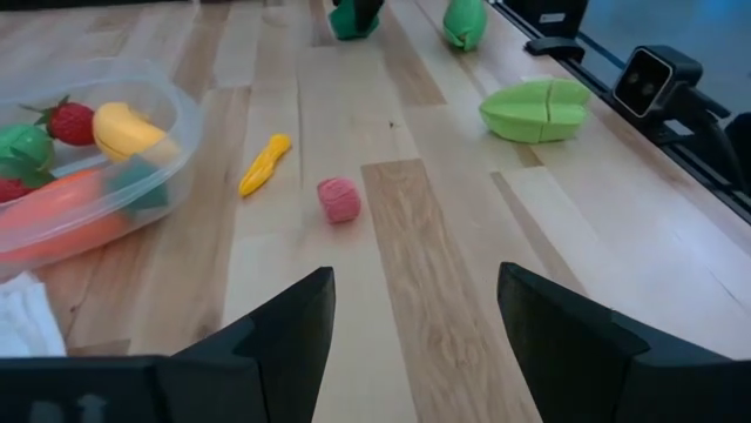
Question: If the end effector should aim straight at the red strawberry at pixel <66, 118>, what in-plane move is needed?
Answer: The offset is 24.2 centimetres to the left and 2.8 centimetres up.

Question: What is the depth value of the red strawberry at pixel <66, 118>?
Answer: Around 27.8 centimetres.

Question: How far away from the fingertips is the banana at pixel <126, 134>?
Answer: I'd put it at 24.5 centimetres.

